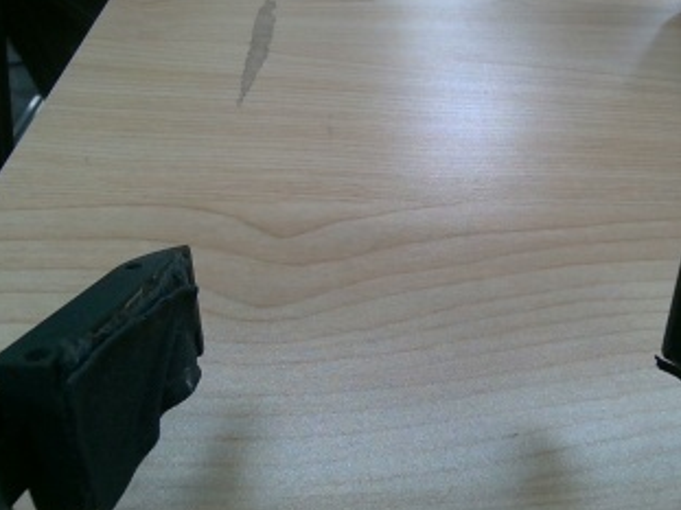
Weighing the surface at column 476, row 384 against the surface at column 384, row 132 for camera distance, the nearer is the surface at column 476, row 384.
The estimated depth of the surface at column 550, row 480 from the camera is 10.3 cm.
In this image, the depth of the surface at column 36, row 314 is roughly 13.0 cm.
Seen from the camera, the surface at column 340, row 467 lies at a depth of 10.6 cm.
The z-distance from the camera to the surface at column 342, row 390 is 11.7 cm.
A string stretched from the surface at column 384, row 132 to the surface at column 388, row 314 would measure 7.9 cm.
The surface at column 388, row 314 sits 13.0 cm from the camera.
